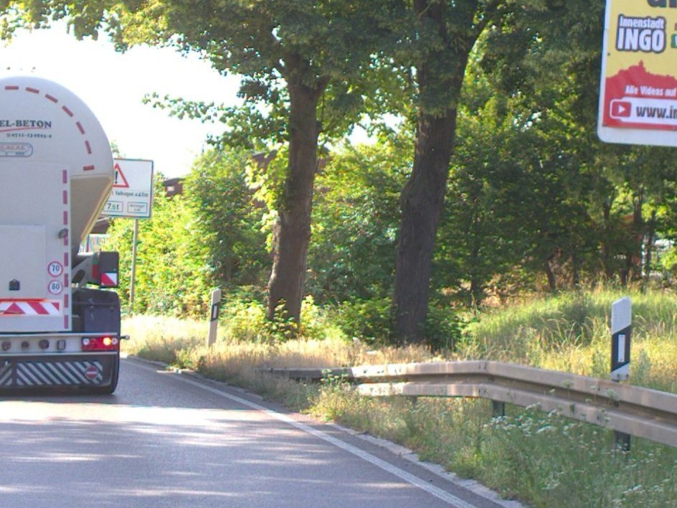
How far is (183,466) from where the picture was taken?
18793 mm

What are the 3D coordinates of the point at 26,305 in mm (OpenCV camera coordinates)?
(-3552, 579, 27814)

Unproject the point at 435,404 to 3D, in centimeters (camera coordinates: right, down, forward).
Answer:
(91, 139, 2300)

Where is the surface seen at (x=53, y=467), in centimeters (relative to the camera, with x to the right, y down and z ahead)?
(-217, 162, 1863)

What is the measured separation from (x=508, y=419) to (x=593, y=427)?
9.09 ft

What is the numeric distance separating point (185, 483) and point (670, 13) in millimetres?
12177

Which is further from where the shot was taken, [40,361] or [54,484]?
[40,361]

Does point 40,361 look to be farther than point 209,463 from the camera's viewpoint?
Yes

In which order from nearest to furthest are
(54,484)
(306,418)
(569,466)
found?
(569,466) < (54,484) < (306,418)

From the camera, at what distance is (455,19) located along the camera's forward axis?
33441mm

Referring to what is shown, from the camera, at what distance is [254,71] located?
30085 mm

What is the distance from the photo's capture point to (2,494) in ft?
54.5

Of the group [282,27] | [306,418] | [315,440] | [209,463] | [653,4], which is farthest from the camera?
[282,27]

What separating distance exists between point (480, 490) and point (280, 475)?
5.69ft

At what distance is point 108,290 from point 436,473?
10.6 meters

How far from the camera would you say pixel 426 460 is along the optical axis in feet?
65.0

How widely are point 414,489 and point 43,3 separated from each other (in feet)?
54.6

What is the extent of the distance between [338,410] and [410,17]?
20.9 feet

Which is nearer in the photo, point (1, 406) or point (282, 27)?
point (1, 406)

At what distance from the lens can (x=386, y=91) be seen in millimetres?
36870

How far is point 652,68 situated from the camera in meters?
27.8

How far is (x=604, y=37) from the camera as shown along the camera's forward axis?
92.4 feet

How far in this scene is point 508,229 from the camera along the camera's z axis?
49283 mm
